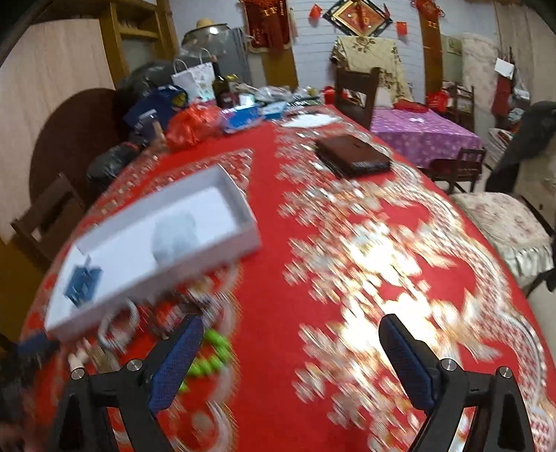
which of the point at (314,271) and the point at (211,96) does the camera see from farther away
Answer: The point at (211,96).
which of the point at (411,328) and the point at (177,121) does the camera see from farther away
Answer: The point at (177,121).
which of the point at (433,152) and the point at (326,81) does the camera see from farther away
Answer: The point at (326,81).
